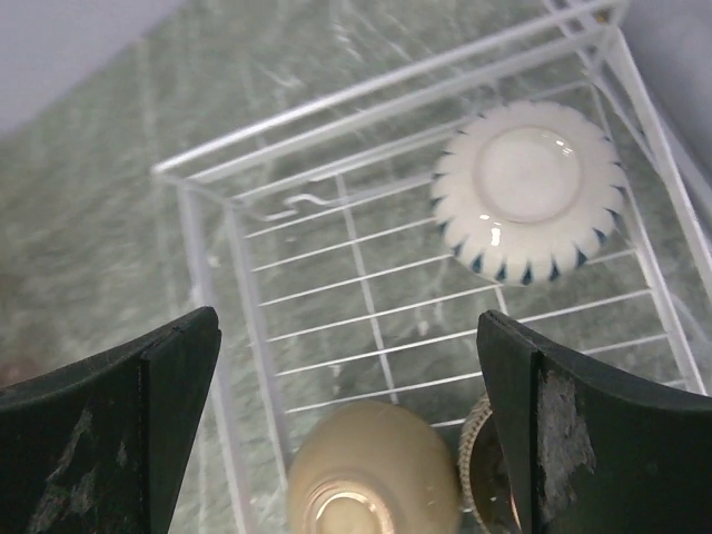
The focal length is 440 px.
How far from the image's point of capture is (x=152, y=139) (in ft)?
1.39

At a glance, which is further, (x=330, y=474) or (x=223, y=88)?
(x=223, y=88)

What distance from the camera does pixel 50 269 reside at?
44.4 centimetres

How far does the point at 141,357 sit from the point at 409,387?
0.26 m

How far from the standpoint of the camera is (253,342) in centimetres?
36.3

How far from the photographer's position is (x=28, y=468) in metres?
0.06

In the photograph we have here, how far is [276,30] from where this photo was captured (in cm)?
39.8

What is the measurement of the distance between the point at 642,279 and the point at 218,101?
38.1cm

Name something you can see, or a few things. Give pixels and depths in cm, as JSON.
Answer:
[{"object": "upturned blue-and-white bowl", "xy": [526, 189], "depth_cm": 23.0}]

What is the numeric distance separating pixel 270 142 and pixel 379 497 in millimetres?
294

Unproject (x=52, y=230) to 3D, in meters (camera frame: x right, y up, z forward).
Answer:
(-0.323, 0.034, 0.449)

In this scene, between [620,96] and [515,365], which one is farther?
[620,96]

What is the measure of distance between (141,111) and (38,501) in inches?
17.53

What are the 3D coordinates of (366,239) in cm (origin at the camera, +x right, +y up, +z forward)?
(0.2, 1.8, 32.4)

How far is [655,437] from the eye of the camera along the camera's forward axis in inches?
2.45

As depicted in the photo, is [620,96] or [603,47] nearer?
[603,47]

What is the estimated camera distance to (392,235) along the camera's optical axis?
0.35 meters

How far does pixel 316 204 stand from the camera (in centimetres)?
36.9
